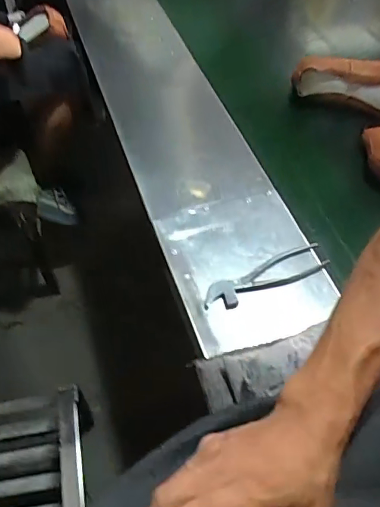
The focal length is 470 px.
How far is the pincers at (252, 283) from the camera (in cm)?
70.7
